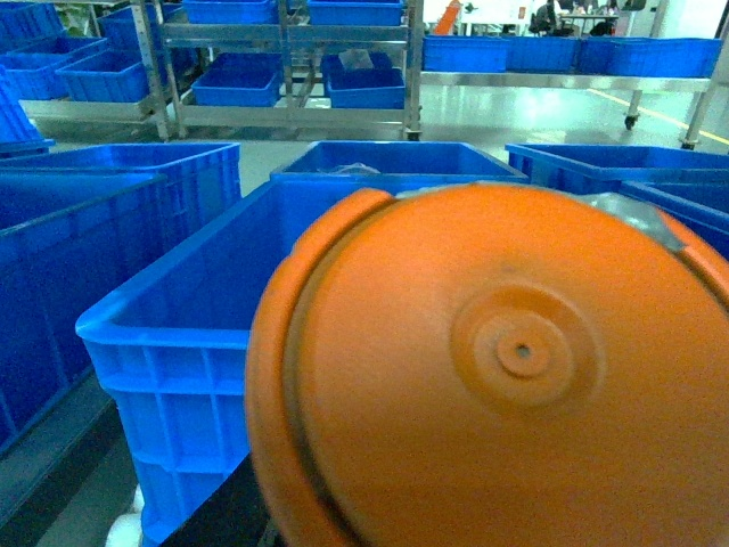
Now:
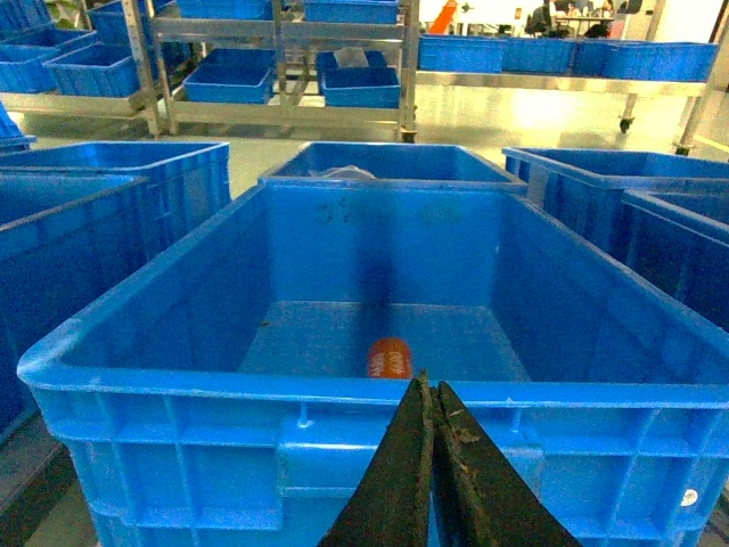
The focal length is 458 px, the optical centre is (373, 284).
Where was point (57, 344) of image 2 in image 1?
[107, 310]
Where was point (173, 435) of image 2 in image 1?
[209, 387]
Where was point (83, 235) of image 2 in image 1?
[108, 228]
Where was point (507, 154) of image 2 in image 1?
[510, 150]
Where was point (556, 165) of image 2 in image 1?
[557, 159]
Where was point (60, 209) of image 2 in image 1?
[89, 203]
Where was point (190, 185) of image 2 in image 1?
[204, 183]
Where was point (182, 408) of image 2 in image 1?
[217, 363]
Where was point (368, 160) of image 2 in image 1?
[374, 157]
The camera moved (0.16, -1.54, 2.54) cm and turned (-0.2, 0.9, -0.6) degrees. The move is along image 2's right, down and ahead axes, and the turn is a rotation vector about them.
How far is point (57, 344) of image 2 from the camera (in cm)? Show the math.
In image 1: (107, 310)
Lens distortion: small
With the camera's turn undone = (107, 310) rotated by (0.2, -0.9, 0.6) degrees = (97, 306)
Parallax in x = 97 − 57 = 40 px
Pixels from centre = 97 − 373 = -276 px
Depth = (focal length × move right − pixels from centre × move ahead) ÷ parallax = (458 × 0.16 − (-276) × 2.54) ÷ 40 = (73.28 − (-701.04)) ÷ 40 = 774.32 ÷ 40 = 19.4 cm
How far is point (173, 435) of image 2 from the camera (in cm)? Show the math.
In image 1: (209, 387)
Lens distortion: small
With the camera's turn undone = (209, 387) rotated by (0.2, -0.9, 0.6) degrees = (200, 384)
Parallax in y = 384 − 435 = -51 px
Pixels from centre = 384 − 284 = 100 px
Depth = (focal length × move down − pixels from centre × move ahead) ÷ parallax = (458 × (-1.54) − 100 × 2.54) ÷ (-51) = (-705.32 − 254) ÷ (-51) = -959.32 ÷ (-51) = 18.8 cm
